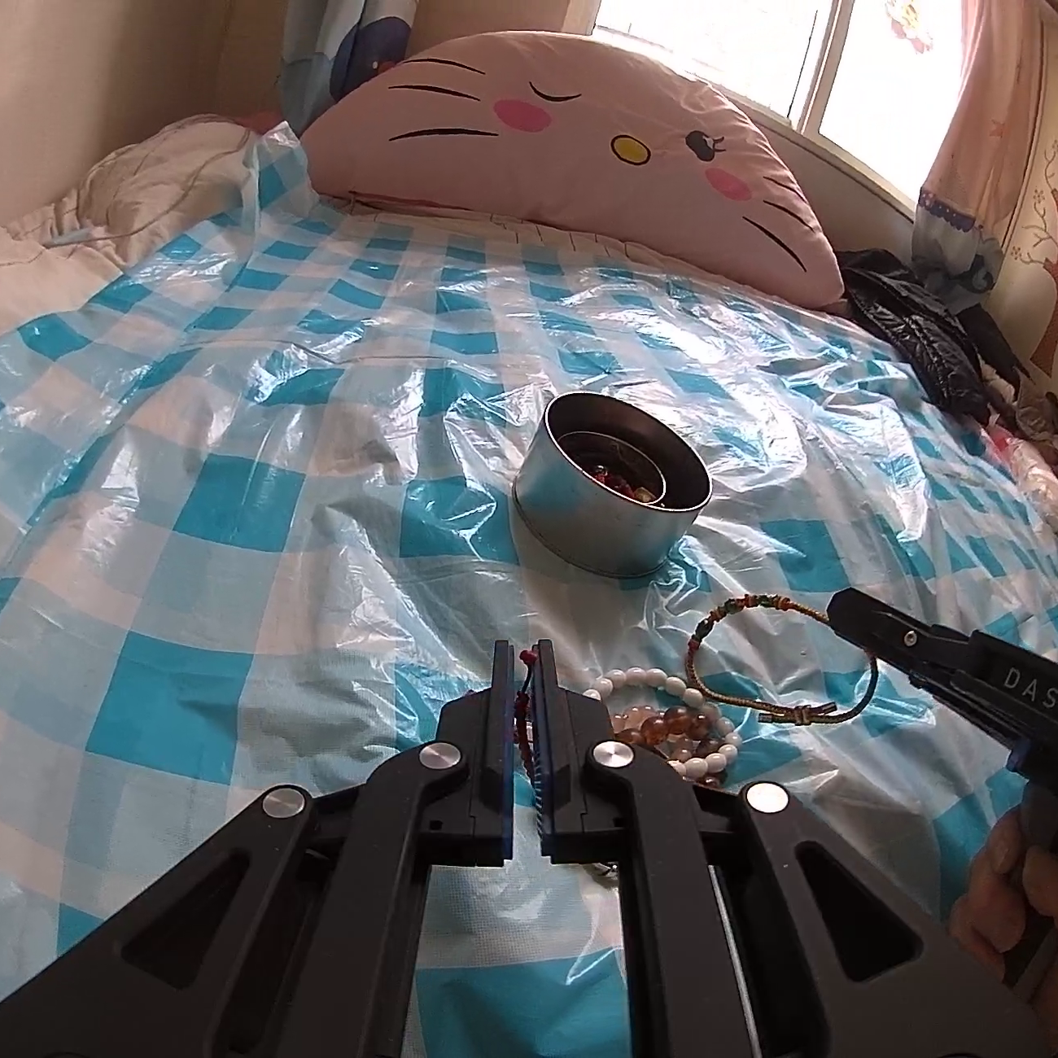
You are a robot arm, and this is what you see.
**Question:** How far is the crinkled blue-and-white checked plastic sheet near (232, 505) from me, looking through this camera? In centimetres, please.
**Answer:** Approx. 21.6 cm

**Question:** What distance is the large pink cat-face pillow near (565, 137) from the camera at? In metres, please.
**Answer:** Approx. 0.659 m

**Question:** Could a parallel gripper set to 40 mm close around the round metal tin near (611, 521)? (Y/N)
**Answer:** N

